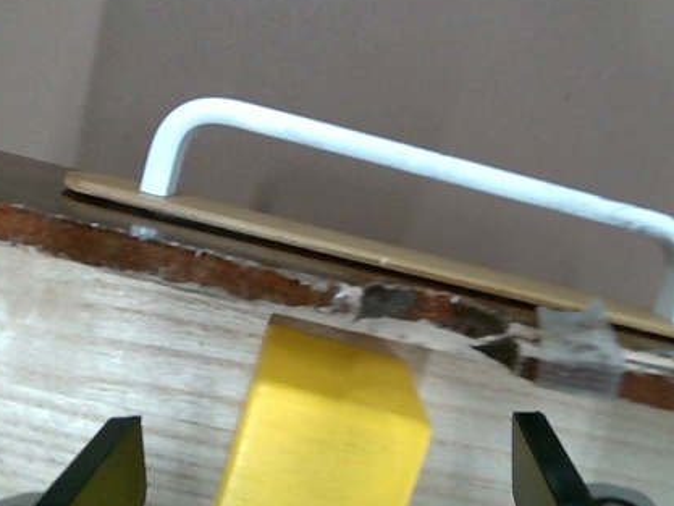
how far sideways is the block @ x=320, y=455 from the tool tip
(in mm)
left 2 mm

